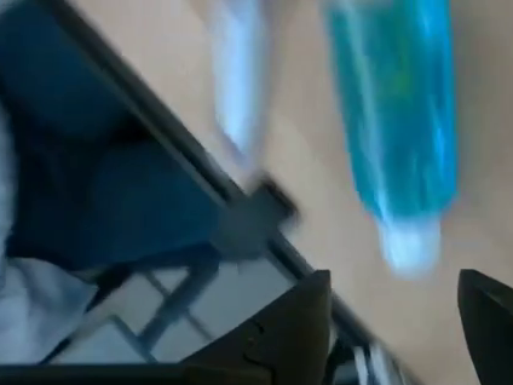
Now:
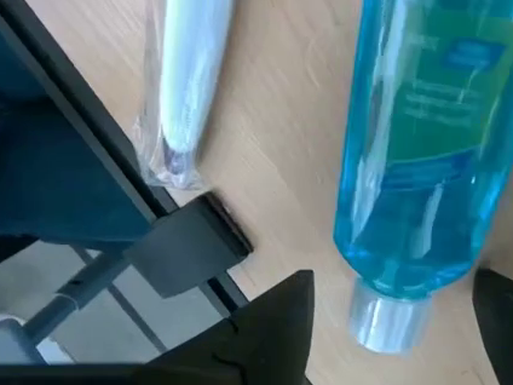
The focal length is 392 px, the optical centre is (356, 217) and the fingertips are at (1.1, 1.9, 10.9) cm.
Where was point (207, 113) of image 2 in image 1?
[261, 120]
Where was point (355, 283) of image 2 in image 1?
[376, 221]
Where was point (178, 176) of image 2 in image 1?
[245, 171]
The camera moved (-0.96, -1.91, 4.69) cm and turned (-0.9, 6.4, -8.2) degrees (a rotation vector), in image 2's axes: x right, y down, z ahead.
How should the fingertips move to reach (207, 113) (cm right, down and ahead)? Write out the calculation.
Match in image 1: (261, 120)
Lens distortion: small
Without the rotation = (261, 120) rotated by (0.9, -6.4, 8.2) degrees = (229, 94)
Parallax in x = 229 − 207 = 22 px
Pixels from centre = 229 − 356 = -127 px
Depth = (focal length × move right − pixels from centre × move ahead) / parallax = (392 × (-0.96) − (-127) × 4.69) / 22 = (-376.32 − (-595.63)) / 22 = 219.31 / 22 = 10.0 cm
Right of the camera = (x − centre x) × depth / focal length = (207 − 356) × 10.0 / 392 = -3.8 cm
Down from the camera = (y − centre y) × depth / focal length = (113 − 217) × 10.0 / 392 = -2.7 cm
Offset = (right, down, depth) − fingertips = (-3.8, -2.7, 10.0) − (1.1, 1.9, 10.9) = (-4.9, -4.6, -0.9) cm
If I closed now, would that point be between the fingertips? no
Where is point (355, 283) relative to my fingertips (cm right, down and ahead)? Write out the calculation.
Match in image 1: (376, 221)
Lens distortion: small
Without the rotation = (376, 221) rotated by (0.9, -6.4, 8.2) degrees = (332, 215)
Parallax in y = 215 − 283 = -68 px
Pixels from centre = 215 − 217 = -2 px
Depth = (focal length × move down − pixels from centre × move ahead) / parallax = (392 × (-1.91) − (-2) × 4.69) / (-68) = (-748.72 − (-9.38)) / (-68) = -739.34 / (-68) = 10.9 cm
Right of the camera = (x − centre x) × depth / focal length = (355 − 356) × 10.9 / 392 = 0.0 cm
Down from the camera = (y − centre y) × depth / focal length = (283 − 217) × 10.9 / 392 = 1.8 cm
Offset = (right, down, depth) − fingertips = (0.0, 1.8, 10.9) − (1.1, 1.9, 10.9) = (-1.1, -0.1, 0.0) cm
If I closed now, would that point be between the fingertips? yes
